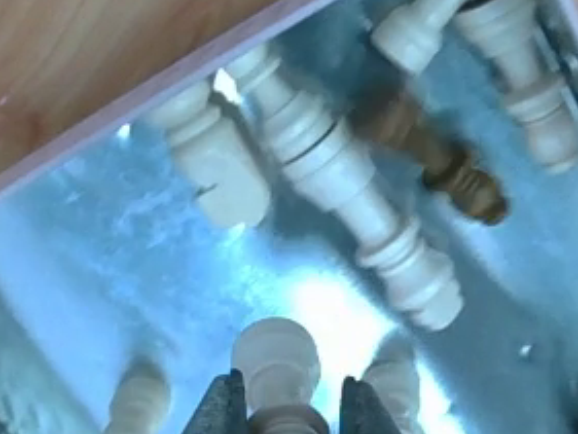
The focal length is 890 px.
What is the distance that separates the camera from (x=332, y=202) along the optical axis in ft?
0.658

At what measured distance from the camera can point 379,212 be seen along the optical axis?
0.203 m

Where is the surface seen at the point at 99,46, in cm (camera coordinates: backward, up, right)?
(-21.6, 4.0, -4.5)

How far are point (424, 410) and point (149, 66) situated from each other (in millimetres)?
114

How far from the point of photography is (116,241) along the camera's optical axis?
22.6cm

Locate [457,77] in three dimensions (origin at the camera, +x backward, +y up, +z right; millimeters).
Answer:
(-204, 31, 38)

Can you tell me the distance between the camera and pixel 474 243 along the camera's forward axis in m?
0.221

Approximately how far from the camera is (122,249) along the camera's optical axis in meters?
0.227

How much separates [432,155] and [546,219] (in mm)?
34

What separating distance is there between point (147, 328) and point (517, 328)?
9.7cm

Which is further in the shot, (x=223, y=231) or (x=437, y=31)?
(x=223, y=231)

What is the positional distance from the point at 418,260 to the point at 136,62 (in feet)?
0.268

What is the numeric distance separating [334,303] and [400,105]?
55mm

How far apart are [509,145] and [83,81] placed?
0.103 m

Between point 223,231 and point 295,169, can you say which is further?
point 223,231

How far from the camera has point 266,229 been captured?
0.221 metres

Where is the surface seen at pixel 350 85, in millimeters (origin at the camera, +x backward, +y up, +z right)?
(-205, 30, 14)

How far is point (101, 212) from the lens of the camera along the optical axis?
223 millimetres

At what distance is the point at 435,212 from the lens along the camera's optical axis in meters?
0.218

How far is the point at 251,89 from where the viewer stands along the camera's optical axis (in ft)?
0.628
